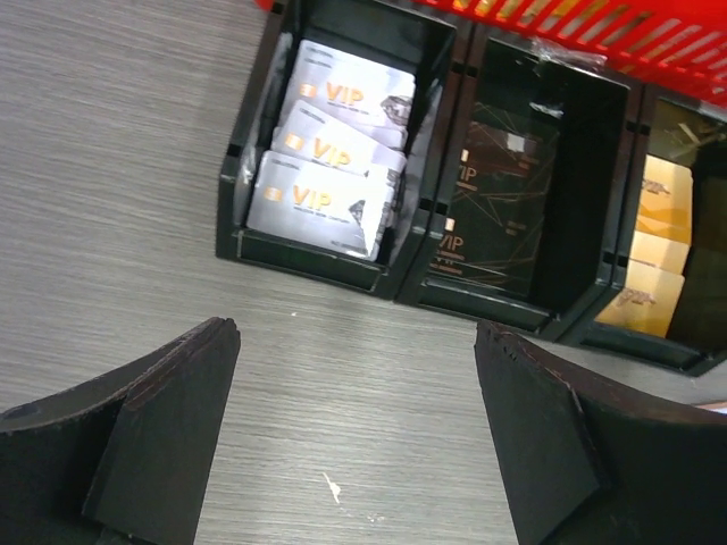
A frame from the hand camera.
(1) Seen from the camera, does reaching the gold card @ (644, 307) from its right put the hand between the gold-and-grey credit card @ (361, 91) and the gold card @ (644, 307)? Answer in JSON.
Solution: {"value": "no"}
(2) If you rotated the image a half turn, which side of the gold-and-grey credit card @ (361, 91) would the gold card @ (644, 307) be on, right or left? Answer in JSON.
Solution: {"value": "left"}
